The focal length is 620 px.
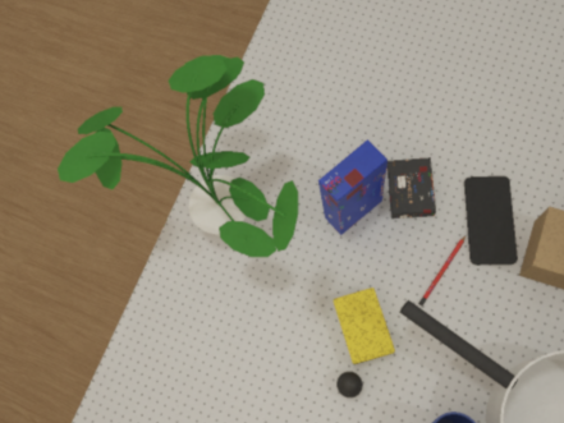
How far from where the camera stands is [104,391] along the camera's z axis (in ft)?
3.265

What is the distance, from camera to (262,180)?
3.503 ft

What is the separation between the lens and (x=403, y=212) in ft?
3.259

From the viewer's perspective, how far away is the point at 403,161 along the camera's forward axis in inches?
40.06

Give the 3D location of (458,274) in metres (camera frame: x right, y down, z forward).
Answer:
(0.276, 0.098, 0.986)

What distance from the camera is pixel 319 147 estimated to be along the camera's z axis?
1073 millimetres

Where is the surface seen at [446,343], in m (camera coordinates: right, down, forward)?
(0.219, 0.175, 0.834)

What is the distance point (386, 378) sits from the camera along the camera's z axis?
0.953m

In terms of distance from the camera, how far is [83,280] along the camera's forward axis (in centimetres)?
190.7

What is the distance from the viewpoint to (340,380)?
92.7 centimetres
